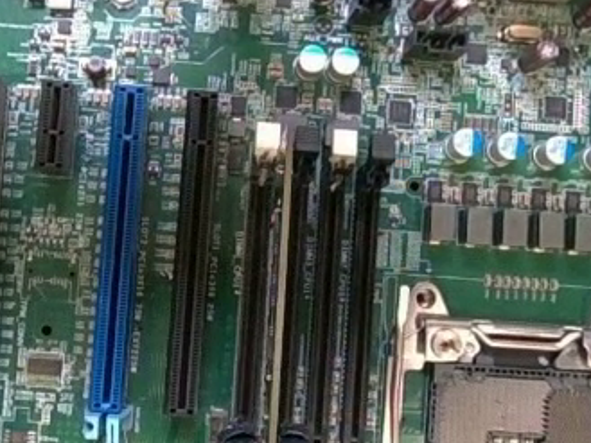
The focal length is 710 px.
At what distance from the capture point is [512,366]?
0.682 feet

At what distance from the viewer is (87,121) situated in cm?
20.0

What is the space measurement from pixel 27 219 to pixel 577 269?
159 mm

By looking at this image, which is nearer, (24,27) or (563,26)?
(24,27)

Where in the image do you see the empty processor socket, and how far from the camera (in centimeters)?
[512, 424], 20.6 centimeters

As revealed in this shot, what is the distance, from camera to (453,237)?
8.16 inches

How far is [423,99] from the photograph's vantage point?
0.703ft

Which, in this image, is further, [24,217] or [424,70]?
[424,70]

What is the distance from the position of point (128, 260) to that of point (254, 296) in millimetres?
37

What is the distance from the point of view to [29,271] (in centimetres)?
19.3

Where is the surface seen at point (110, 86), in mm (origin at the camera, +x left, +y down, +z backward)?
(54, -39, -203)

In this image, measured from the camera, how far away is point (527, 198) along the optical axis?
0.707 feet

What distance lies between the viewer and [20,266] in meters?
0.19

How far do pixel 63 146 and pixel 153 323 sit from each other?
0.06 metres

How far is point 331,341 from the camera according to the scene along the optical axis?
0.20 m

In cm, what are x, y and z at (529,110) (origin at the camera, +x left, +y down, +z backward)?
(-6.8, -3.2, -21.8)
